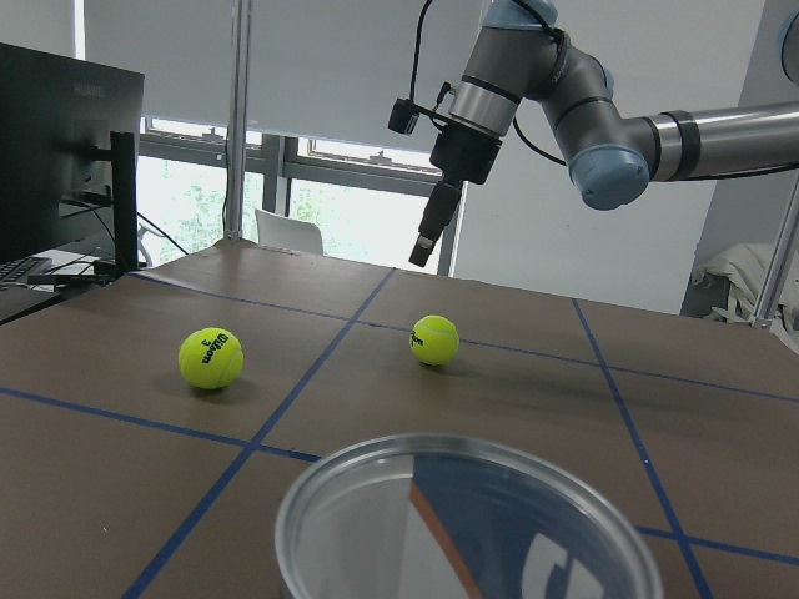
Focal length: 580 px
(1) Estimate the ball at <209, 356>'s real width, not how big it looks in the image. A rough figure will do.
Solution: 0.07 metres.
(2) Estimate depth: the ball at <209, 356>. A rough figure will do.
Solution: 0.62 metres.
